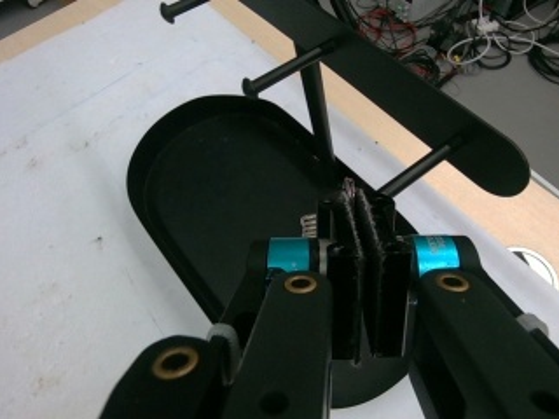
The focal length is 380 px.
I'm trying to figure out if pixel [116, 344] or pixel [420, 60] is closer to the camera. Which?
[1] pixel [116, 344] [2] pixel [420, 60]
1
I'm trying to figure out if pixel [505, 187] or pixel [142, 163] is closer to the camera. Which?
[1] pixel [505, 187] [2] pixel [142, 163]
1
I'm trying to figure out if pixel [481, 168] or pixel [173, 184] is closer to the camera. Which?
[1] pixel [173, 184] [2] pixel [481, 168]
2
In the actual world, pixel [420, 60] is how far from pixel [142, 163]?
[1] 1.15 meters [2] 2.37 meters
1
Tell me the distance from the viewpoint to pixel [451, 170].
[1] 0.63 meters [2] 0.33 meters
2
